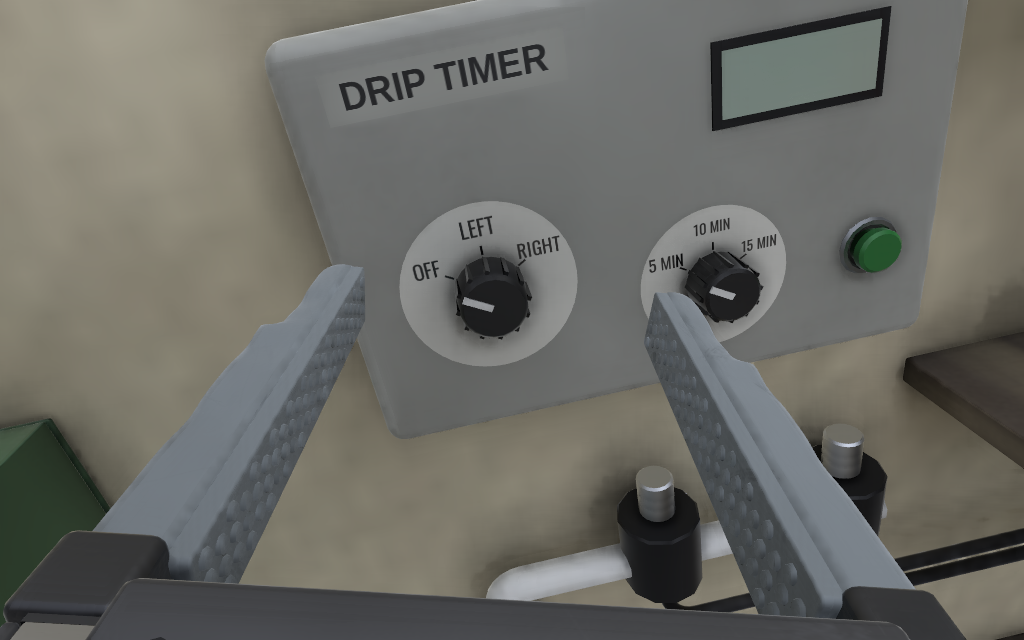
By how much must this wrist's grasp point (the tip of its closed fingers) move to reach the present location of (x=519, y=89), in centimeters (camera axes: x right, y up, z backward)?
(0.4, 9.1, -7.5)

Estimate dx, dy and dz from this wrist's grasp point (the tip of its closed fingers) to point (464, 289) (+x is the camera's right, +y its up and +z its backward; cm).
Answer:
(-2.0, 0.9, -9.0)

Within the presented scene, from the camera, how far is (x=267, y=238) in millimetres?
327

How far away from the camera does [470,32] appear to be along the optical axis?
232mm

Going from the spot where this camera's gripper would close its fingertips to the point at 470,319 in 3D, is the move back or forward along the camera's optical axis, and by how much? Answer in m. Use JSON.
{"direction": "forward", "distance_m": 0.093}

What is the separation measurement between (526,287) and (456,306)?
0.03m

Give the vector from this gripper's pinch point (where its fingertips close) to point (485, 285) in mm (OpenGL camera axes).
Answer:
(-11, 11, -87)

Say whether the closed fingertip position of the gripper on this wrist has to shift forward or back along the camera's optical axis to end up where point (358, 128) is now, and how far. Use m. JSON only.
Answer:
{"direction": "forward", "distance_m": 0.074}

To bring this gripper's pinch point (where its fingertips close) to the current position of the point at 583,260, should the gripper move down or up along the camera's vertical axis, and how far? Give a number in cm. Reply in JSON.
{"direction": "up", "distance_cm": 2.4}

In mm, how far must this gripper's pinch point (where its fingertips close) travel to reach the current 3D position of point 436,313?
119

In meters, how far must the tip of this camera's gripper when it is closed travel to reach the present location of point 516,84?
0.12

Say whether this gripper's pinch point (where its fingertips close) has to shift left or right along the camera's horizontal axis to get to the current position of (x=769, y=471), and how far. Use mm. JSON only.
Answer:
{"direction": "right", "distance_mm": 45}

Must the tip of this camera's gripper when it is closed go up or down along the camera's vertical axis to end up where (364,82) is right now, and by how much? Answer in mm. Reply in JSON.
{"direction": "up", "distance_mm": 91}

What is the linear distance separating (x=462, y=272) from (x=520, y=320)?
35mm

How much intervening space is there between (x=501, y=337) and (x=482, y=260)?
3.6 cm

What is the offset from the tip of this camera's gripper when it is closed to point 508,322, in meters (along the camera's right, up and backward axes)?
(-0.001, -0.005, -0.096)

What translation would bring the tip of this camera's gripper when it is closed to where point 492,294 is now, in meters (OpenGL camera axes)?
(-0.008, 0.007, -0.089)

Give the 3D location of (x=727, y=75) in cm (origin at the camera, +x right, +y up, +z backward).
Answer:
(9.1, 10.4, -25.0)

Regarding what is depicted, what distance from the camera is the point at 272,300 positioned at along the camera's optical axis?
343mm

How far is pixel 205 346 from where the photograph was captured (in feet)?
1.15
